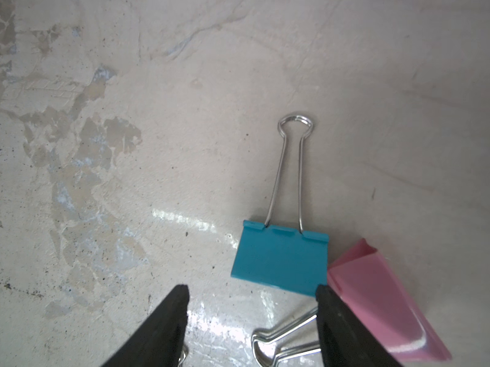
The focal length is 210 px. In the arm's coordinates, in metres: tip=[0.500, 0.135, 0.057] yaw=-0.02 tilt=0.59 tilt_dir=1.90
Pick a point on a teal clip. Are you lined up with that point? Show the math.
Teal clip: pixel (280, 257)
Where the gripper would land: (260, 284)
Gap right in the picture ≈ 0.011 m
Gap up in the picture ≈ 0.013 m
Picture right, in the arm's axes = (cos(yaw), sin(yaw)) = (cos(-0.02), sin(-0.02)) = (1.000, -0.020)
Picture up, in the arm's axes = (-sin(yaw), cos(yaw)) = (0.020, 1.000)
Move = gap right × picture right + gap up × picture up = 0.011 × (1.000, -0.020) + 0.013 × (0.020, 1.000) = (0.011, 0.013) m
Goal = tip + move = (0.500, 0.135) + (0.011, 0.013) = (0.511, 0.148) m
Length of the move = √(0.011² + 0.013²) = 0.017 m
Lined up (within 0.02 m)? 0.017 < 0.02, so yes
